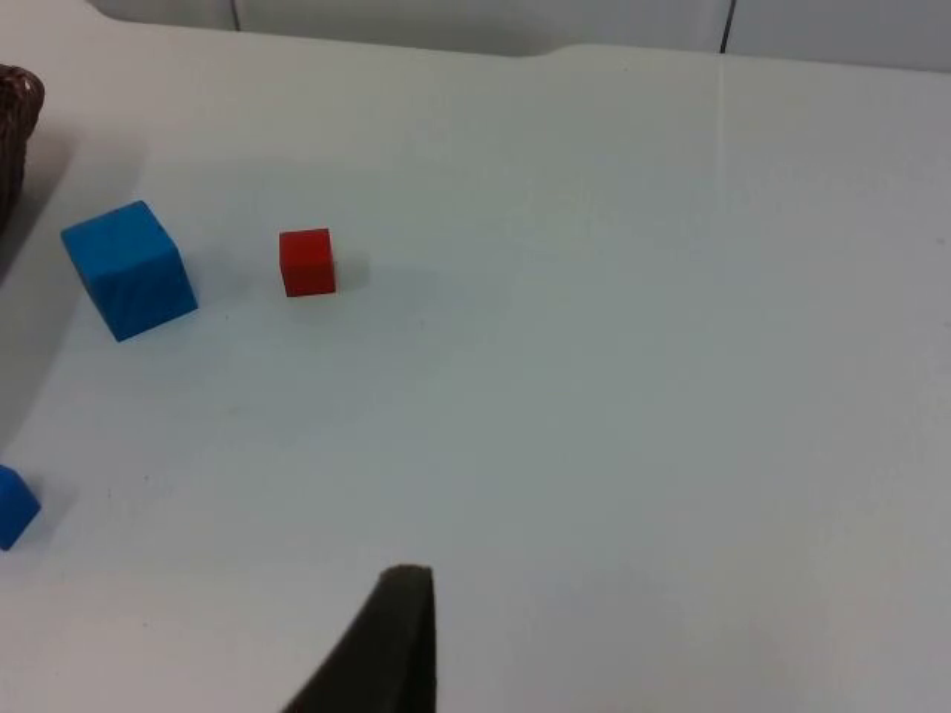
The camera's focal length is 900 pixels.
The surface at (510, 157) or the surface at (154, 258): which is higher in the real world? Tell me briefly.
The surface at (154, 258) is higher.
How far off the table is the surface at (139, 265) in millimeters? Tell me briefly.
Its height is 48 millimetres.
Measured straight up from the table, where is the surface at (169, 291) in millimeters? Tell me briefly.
It's 22 millimetres up.
